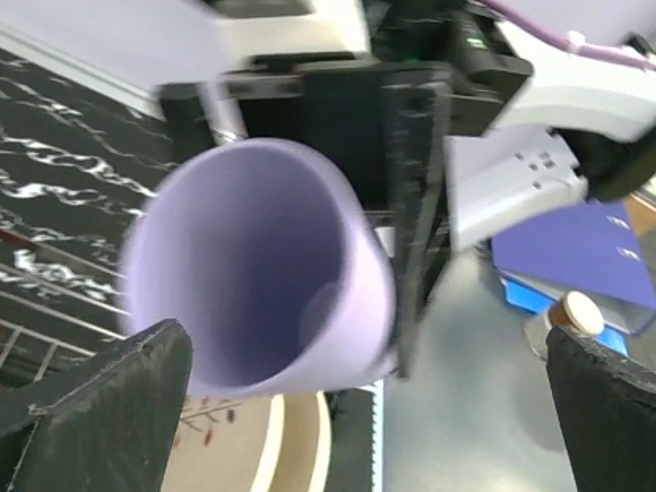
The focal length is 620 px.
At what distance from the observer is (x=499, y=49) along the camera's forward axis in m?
0.371

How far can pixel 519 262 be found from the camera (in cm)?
90.5

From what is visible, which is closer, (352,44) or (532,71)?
(352,44)

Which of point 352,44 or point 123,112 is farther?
point 123,112

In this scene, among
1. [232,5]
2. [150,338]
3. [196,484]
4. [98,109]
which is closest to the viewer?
[150,338]

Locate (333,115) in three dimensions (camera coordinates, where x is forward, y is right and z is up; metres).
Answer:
(0.258, 0.003, 0.054)

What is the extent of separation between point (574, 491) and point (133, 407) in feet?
2.454

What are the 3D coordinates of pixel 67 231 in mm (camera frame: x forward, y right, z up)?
(610, -249, 14)

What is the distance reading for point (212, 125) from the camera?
0.263 m

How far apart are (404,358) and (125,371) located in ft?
0.524

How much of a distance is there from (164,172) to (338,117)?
49.5cm

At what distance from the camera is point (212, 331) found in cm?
23.8

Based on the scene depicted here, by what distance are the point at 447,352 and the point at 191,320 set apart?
57.7cm

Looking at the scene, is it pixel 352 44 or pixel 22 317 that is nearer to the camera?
pixel 352 44

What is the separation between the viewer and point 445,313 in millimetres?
806

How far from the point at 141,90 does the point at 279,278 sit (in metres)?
0.600

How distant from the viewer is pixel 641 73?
46.1 centimetres

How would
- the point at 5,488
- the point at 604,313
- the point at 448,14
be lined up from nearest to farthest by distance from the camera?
1. the point at 5,488
2. the point at 448,14
3. the point at 604,313

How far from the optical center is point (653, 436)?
9.0 cm

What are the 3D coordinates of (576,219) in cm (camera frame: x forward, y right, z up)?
(101.5, 42.2, 4.4)

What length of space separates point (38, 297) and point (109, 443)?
1.637 feet

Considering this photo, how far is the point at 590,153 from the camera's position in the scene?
518 millimetres

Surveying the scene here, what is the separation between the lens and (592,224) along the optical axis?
1017 mm
